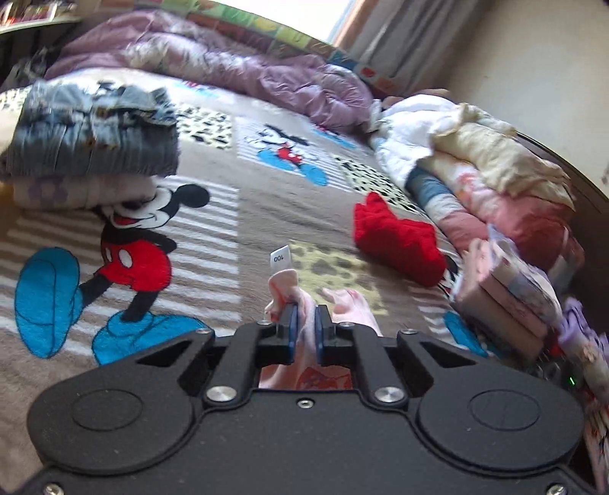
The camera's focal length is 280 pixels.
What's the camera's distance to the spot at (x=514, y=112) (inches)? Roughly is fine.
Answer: 44 inches
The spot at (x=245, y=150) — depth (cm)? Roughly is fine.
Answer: 62 centimetres
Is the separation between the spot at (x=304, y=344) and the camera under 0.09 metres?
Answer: No
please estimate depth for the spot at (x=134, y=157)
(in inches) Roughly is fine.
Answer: 11 inches
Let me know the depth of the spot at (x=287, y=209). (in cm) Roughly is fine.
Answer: 48 centimetres
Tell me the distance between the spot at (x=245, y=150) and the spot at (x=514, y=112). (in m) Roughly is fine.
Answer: 1.49 metres
